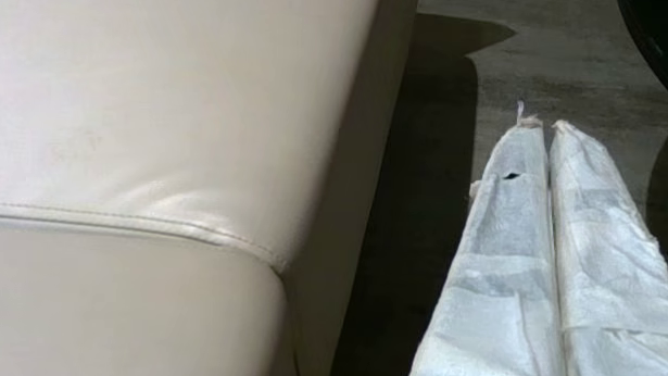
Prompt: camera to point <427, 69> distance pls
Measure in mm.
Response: 1324 mm

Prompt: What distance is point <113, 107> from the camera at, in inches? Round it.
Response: 21 in

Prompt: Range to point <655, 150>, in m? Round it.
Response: 1.12 m

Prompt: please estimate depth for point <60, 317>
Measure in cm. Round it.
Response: 41 cm

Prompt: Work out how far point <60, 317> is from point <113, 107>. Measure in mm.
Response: 181 mm

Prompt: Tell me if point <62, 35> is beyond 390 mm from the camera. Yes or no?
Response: Yes

